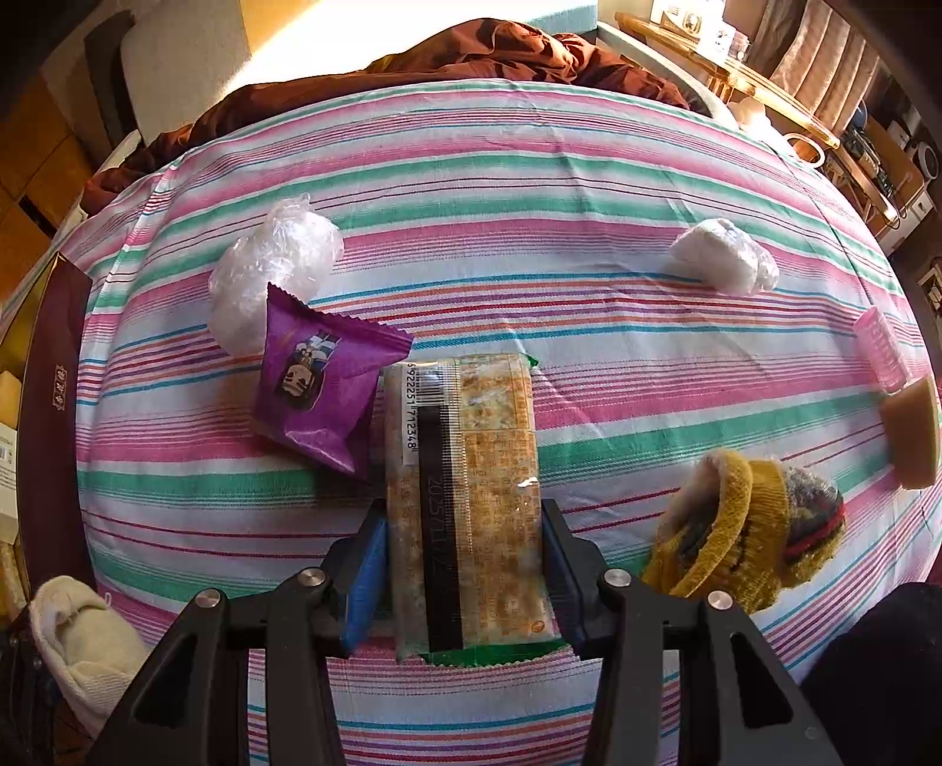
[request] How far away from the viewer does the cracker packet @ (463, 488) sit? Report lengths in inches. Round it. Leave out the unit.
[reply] 4
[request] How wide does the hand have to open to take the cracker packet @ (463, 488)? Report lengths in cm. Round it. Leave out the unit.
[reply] 5
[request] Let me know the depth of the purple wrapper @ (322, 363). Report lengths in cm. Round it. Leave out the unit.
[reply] 10
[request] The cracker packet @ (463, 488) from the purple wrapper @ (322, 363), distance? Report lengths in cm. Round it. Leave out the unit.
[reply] 6
